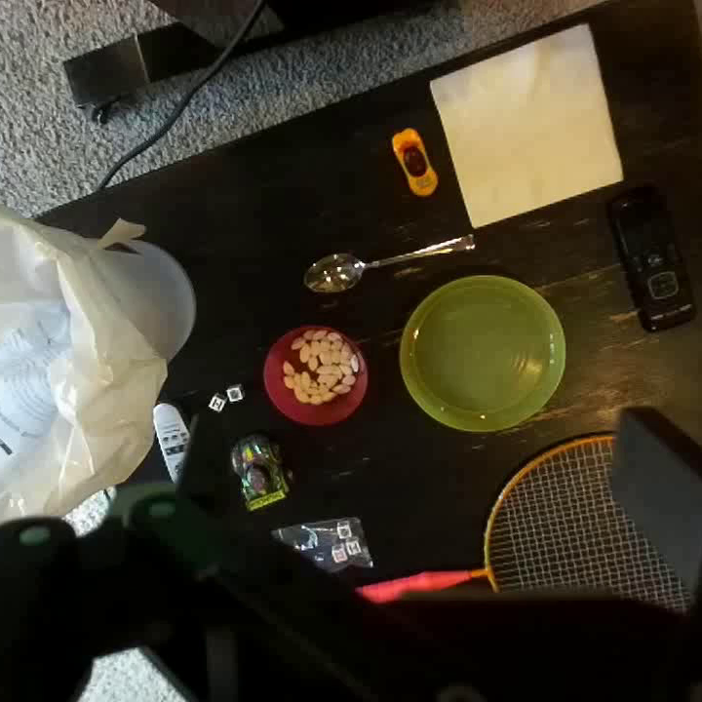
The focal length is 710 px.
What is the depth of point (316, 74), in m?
1.193
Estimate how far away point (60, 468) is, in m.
0.591
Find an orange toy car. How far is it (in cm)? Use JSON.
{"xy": [414, 165], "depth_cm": 79.0}
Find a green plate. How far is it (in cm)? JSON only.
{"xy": [483, 353], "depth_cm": 83.5}
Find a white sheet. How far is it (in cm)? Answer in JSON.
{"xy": [527, 128], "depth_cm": 76.6}
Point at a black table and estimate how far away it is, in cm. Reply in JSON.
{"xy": [260, 219], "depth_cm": 83.3}
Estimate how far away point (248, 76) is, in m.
1.213
